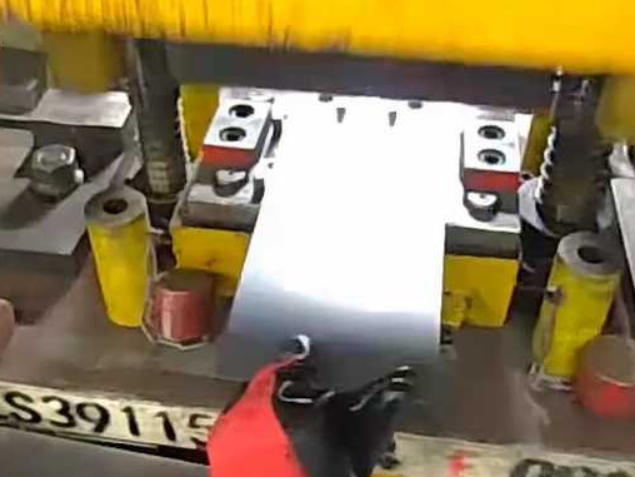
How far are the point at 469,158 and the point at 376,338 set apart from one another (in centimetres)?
17.4

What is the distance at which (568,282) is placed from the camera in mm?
496

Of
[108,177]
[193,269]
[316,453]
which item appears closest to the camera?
[316,453]

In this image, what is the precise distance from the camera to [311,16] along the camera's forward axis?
200mm

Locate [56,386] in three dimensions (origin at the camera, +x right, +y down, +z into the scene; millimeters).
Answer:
(-173, 98, 542)

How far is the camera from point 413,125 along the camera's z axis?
61.1 centimetres

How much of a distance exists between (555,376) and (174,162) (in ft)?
1.028

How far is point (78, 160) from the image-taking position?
0.665 metres

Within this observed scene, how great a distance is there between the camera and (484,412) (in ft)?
1.809

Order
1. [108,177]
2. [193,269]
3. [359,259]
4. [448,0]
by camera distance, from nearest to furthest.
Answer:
[448,0] → [359,259] → [193,269] → [108,177]

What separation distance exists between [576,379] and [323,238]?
18.7cm

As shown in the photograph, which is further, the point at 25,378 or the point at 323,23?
the point at 25,378

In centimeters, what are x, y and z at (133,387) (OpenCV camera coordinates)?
(-12.2, 9.8, 54.0)

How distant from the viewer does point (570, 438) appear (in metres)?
0.516

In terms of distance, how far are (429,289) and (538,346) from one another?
0.103 m

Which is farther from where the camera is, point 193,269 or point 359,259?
point 193,269

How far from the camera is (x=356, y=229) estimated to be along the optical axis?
53.4cm

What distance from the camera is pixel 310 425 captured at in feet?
1.253

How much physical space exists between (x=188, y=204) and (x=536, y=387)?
26.5 centimetres

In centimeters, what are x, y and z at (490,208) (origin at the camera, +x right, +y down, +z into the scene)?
(11.4, -2.0, 54.0)

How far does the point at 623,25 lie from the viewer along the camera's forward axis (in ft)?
0.616

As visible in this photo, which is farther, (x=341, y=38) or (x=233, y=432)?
(x=233, y=432)

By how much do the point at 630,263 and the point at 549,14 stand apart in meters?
0.445
